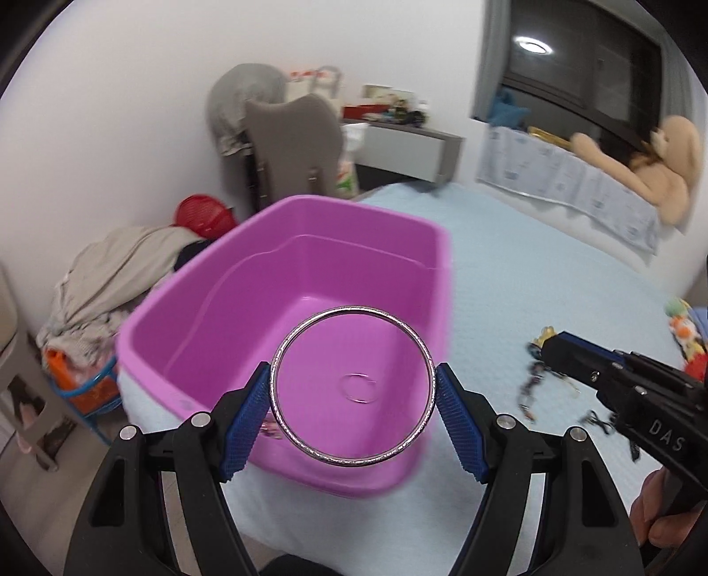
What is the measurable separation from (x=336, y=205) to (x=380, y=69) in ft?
4.330

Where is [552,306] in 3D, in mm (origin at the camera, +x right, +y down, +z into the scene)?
(500, 26, 554)

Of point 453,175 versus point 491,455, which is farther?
point 453,175

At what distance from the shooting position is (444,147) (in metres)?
0.873

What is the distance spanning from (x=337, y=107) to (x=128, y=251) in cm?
95.9

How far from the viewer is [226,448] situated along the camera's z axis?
0.215 ft

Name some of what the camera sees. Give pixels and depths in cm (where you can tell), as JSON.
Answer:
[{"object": "purple tub", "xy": [186, 319], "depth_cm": 24.2}, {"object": "bangle", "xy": [283, 354]}, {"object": "bed", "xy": [552, 265], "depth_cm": 71.9}]

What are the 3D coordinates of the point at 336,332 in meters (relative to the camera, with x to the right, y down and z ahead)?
(-0.030, 0.059, 0.438)

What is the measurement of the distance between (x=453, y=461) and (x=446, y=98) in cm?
147.1

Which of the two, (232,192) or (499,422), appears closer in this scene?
(499,422)

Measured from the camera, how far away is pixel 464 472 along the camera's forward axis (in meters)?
0.271

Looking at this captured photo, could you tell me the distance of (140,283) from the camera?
2.170ft

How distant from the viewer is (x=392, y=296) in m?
0.446

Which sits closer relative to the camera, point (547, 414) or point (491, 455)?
point (491, 455)

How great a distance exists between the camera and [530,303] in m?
0.552

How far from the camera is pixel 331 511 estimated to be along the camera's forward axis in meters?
0.229

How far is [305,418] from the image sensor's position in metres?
0.320

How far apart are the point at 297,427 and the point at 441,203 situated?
3.136 ft
